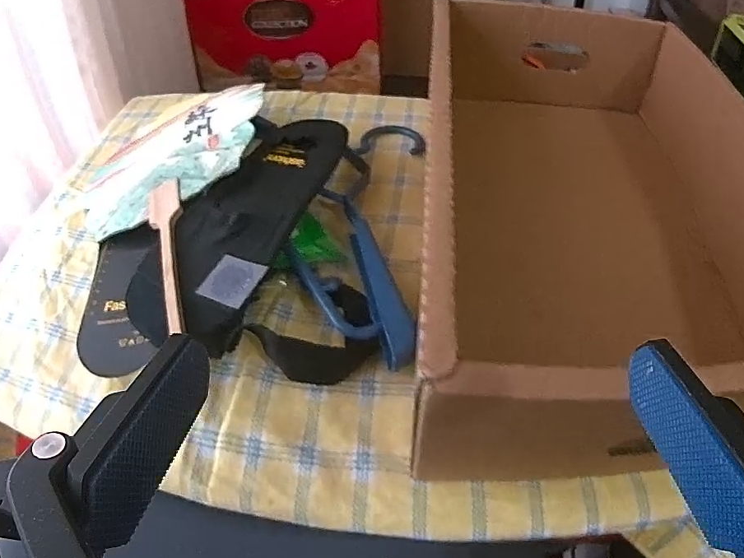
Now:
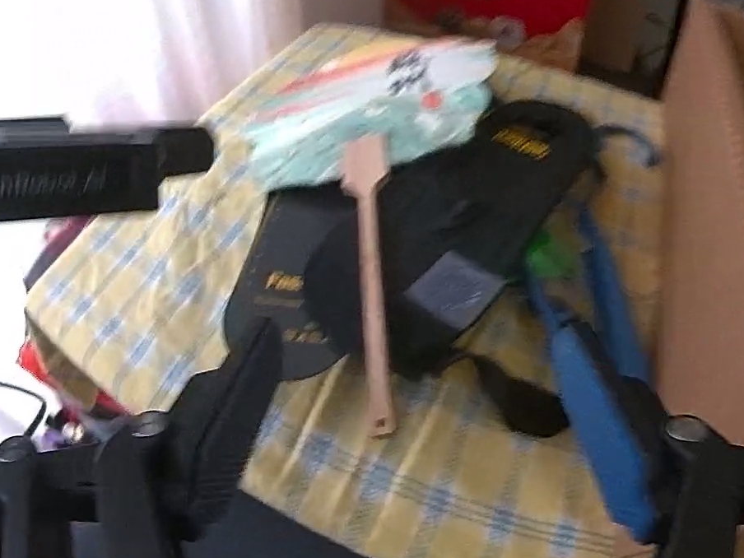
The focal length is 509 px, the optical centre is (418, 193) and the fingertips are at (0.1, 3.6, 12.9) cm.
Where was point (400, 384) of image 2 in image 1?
[212, 366]
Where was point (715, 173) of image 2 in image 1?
[438, 146]
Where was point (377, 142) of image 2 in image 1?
[172, 185]
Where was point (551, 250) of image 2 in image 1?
[325, 241]
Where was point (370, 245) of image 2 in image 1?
[168, 264]
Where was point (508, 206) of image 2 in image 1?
[271, 210]
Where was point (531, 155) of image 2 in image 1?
[293, 166]
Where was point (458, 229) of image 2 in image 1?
[233, 236]
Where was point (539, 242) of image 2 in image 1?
[312, 236]
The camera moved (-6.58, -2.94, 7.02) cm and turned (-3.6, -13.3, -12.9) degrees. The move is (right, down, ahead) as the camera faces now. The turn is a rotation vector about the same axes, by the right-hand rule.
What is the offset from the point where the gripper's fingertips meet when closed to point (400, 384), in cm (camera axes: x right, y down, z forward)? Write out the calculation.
Same point in image 1: (212, 366)
Lens distortion: significant, but it mostly cancels in the depth
With the camera's turn undone = (212, 366) rotated by (3.6, 13.3, 12.9) degrees = (315, 288)
Shift in y = 288 - 384 = -96 px
Pixels from centre = 288 - 193 = 95 px
Depth = (focal length · move down - pixels from centre · move ahead) / shift = (509 · (-2.94) - 95 · 7.02) / (-96) = (-1496.46 - 666.9) / (-96) = -2163.36 / (-96) = 22.5 cm
Right of the camera ≈ -0.8 cm
Down from the camera ≈ 8.9 cm
From the fingertips = (right, down, depth) - fingertips = (-0.8, 8.9, 22.5) - (0.1, 3.6, 12.9) = (-0.9, 5.3, 9.6) cm
Between the fingers? no
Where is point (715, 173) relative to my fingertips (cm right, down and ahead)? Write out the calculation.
Same point in image 1: (438, 146)
Lens distortion: too large to triangulate
Depth ≈ 22.7 cm
Right of the camera ≈ 15.1 cm
Down from the camera ≈ -1.1 cm
From the fingertips = (right, down, depth) - fingertips = (15.1, -1.1, 22.7) - (0.1, 3.6, 12.9) = (15.0, -4.7, 9.8) cm
Between the fingers? no
